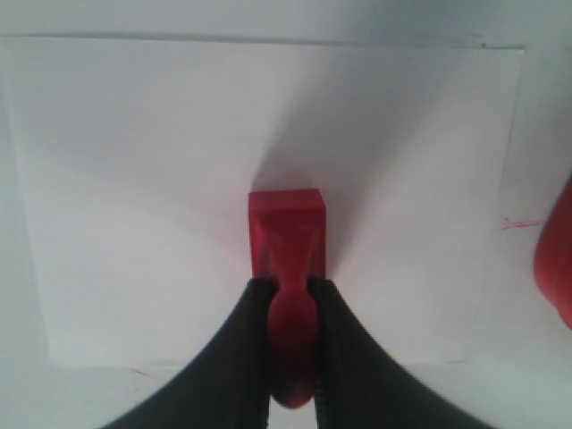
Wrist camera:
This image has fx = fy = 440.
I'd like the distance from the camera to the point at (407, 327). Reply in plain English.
From the viewpoint of this photo, the point at (407, 327) is 150 mm away.
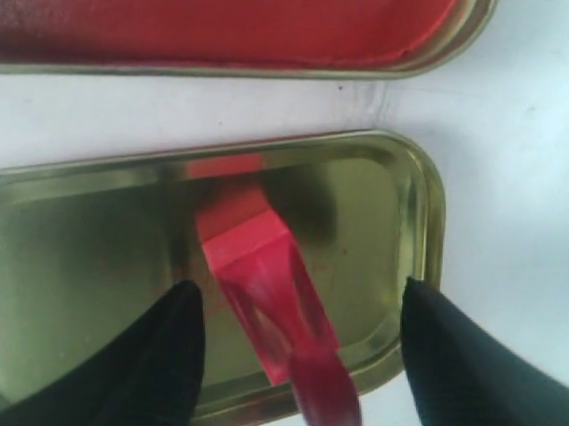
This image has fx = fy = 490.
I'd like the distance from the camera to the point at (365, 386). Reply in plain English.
From the viewpoint of this photo, the point at (365, 386) is 162 mm away.
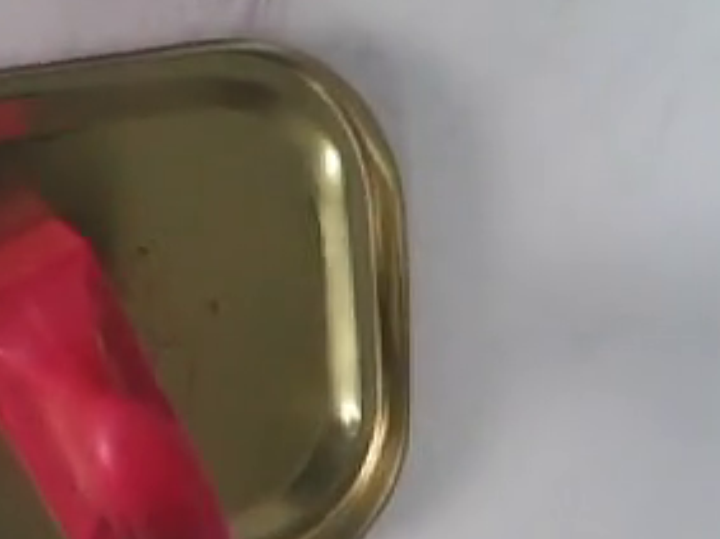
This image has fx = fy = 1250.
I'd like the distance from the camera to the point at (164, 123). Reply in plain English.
From the viewpoint of this photo, the point at (164, 123) is 177 mm away.
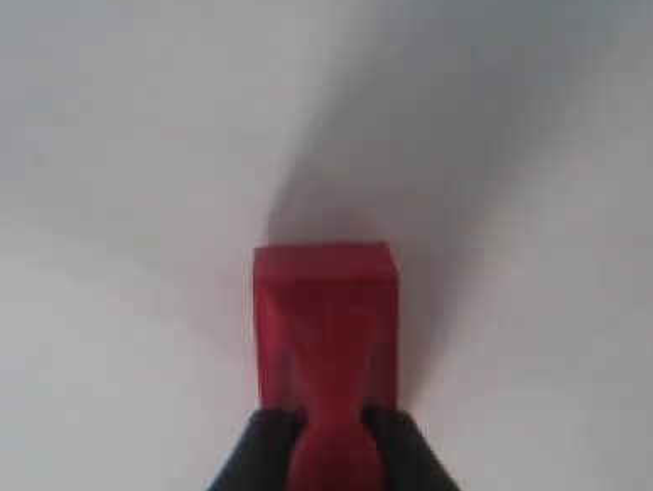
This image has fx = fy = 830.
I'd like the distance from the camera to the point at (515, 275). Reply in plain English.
From the viewpoint of this photo, the point at (515, 275) is 142 mm away.
